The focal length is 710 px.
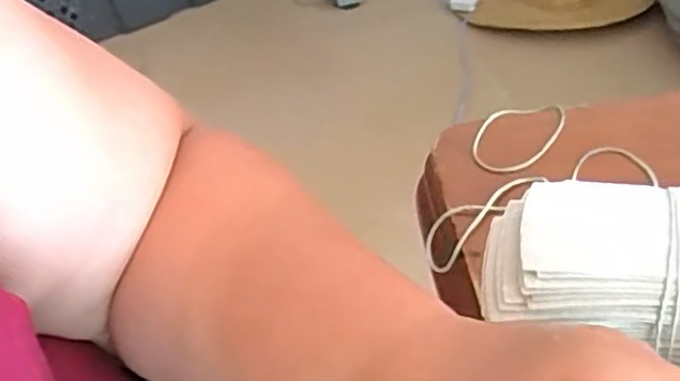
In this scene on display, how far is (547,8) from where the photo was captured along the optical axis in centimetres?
135.7

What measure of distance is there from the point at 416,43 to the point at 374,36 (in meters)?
0.105

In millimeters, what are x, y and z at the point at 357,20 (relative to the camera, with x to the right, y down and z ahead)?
(40, -368, 1539)

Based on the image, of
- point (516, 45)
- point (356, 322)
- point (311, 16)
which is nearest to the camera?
point (356, 322)

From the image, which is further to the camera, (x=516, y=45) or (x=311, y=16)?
(x=311, y=16)

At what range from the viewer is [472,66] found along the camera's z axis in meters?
1.416

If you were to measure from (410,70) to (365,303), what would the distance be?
129.6 centimetres

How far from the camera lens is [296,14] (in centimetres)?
159.5

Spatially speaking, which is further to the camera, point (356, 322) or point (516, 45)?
point (516, 45)

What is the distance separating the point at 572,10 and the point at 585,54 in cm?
11.1

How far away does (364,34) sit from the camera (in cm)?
153.9

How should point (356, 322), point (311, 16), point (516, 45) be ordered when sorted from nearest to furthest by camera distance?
1. point (356, 322)
2. point (516, 45)
3. point (311, 16)

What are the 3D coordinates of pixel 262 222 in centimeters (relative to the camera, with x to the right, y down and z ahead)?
(-2.8, 1.2, 27.7)

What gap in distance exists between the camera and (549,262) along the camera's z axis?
239 mm

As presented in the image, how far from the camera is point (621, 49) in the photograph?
1242mm

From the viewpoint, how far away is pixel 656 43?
121.4 centimetres

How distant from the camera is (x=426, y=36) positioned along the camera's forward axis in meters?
1.450

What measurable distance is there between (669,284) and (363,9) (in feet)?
4.477

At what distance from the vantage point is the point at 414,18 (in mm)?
1464

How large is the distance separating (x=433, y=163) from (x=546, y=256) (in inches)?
7.64

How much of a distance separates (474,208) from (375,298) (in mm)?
180

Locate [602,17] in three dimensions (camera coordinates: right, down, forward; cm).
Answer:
(50.5, -33.3, 130.4)
